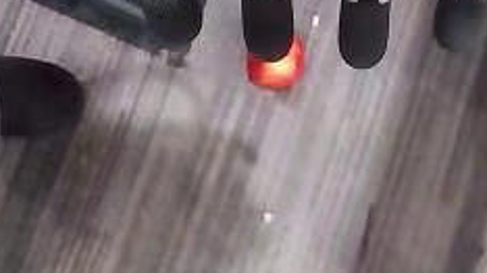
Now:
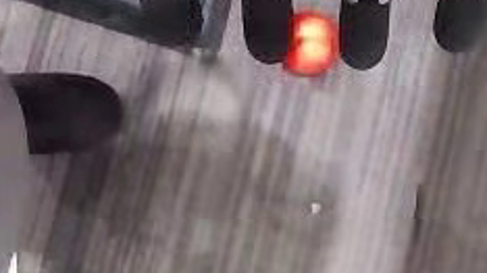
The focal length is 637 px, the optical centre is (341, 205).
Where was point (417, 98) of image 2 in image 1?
[376, 123]
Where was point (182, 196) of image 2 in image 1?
[135, 194]
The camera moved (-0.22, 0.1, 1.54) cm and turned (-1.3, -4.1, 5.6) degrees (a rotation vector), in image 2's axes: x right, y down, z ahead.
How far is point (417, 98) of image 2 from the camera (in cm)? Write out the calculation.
Same point in image 1: (376, 123)
Lens distortion: small
Corrected for the turn = (376, 123) rotated by (1.3, 4.1, -5.6) degrees = (413, 102)
Disparity in x = 413 - 417 = -4 px, too small to triangulate
Depth ≈ 70.0 cm
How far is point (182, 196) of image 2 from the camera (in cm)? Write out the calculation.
Same point in image 1: (135, 194)
Lens distortion: small
Corrected for the turn = (135, 194) rotated by (1.3, 4.1, -5.6) degrees = (183, 197)
Disparity in x = 183 - 182 = 1 px, too small to triangulate
Depth ≈ 61.4 cm
